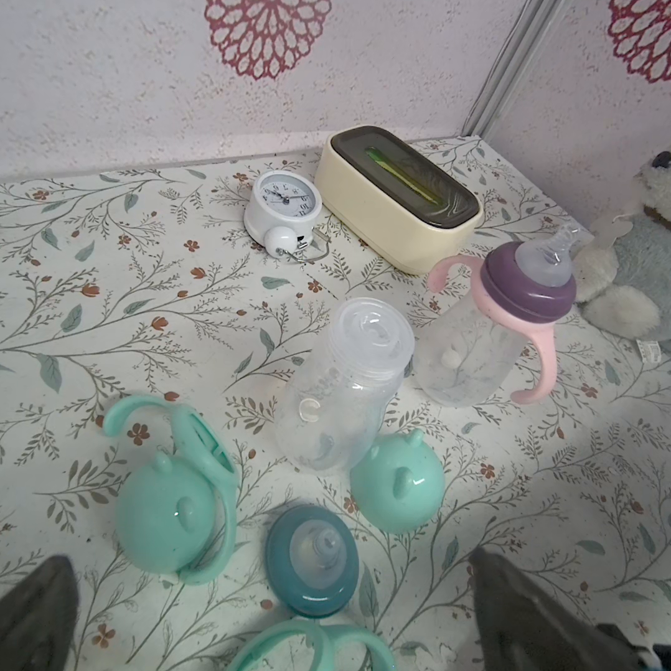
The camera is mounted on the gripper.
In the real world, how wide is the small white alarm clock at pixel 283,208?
7.9 cm

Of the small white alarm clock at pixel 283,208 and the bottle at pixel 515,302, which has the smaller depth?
the bottle

